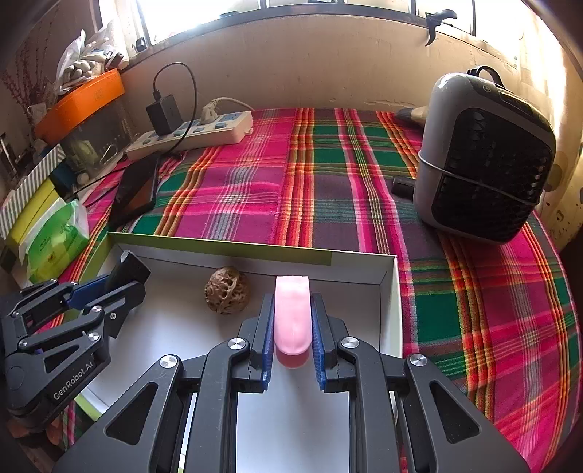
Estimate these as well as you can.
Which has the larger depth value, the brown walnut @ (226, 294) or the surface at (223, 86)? surface at (223, 86)
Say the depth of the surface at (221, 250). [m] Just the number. 0.143
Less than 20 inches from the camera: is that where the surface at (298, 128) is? Yes
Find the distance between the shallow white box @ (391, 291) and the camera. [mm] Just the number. 113
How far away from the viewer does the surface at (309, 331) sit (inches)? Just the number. 3.8
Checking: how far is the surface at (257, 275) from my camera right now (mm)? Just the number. 157
